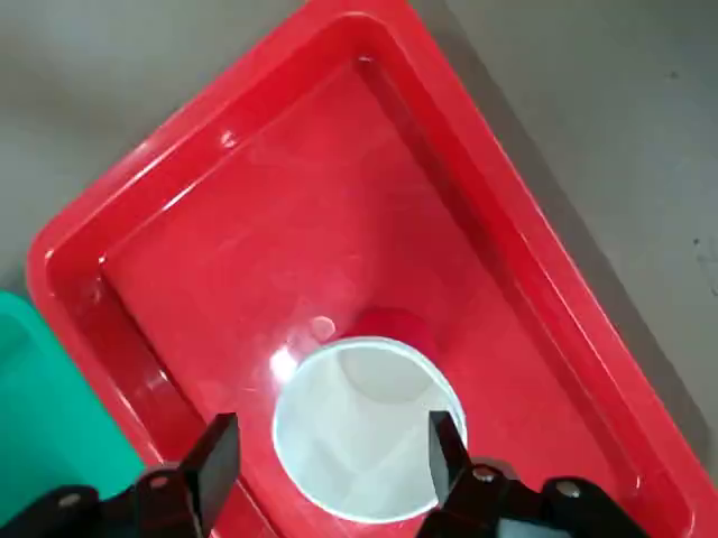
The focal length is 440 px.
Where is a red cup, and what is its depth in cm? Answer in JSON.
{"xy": [369, 426], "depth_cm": 22.1}
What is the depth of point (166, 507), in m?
0.089
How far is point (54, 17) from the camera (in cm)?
25.7
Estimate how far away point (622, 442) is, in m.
0.236
